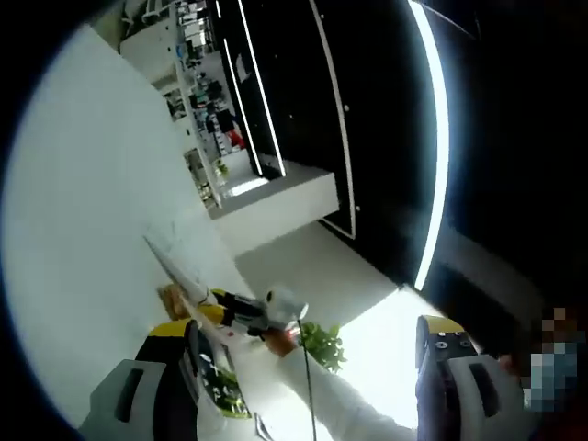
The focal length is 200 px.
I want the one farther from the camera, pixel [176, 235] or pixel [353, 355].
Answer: Pixel [353, 355].
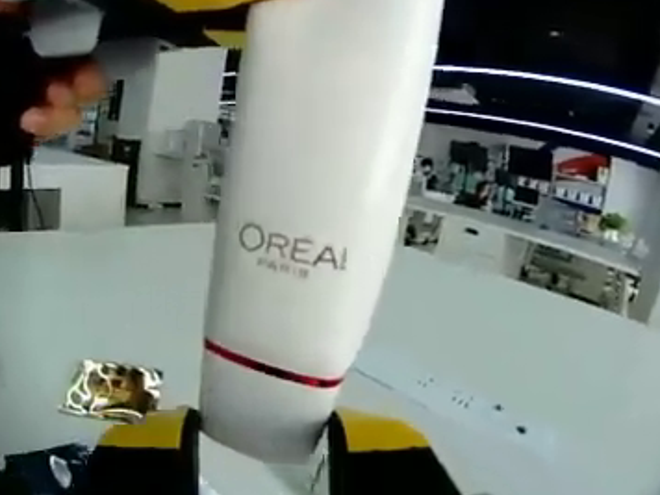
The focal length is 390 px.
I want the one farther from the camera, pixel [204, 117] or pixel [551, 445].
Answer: Pixel [204, 117].
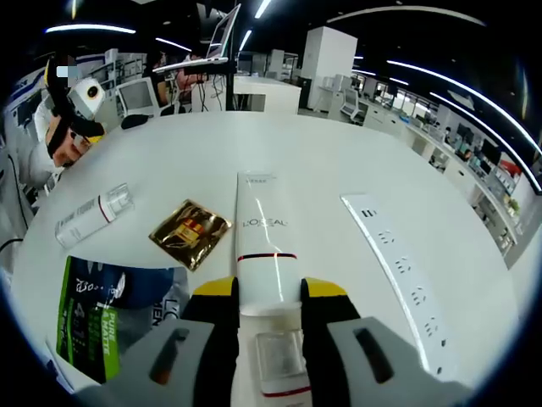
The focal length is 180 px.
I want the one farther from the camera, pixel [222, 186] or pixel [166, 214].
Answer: Pixel [222, 186].
